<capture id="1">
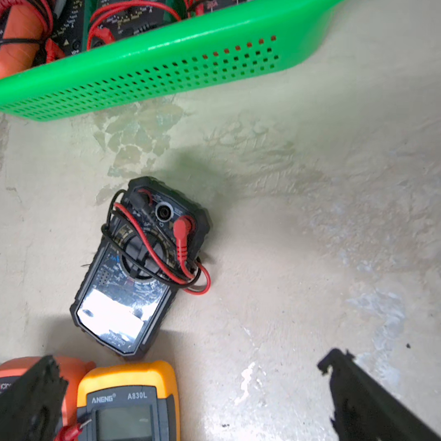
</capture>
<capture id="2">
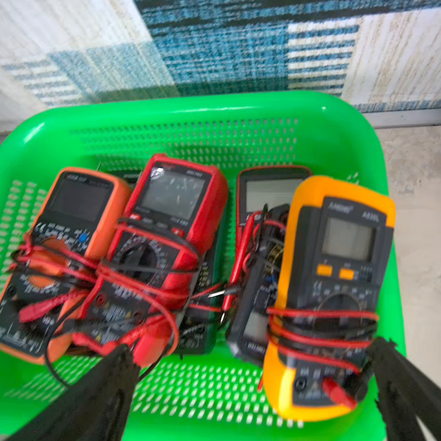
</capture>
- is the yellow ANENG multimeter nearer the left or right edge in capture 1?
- left
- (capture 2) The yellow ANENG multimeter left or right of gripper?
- right
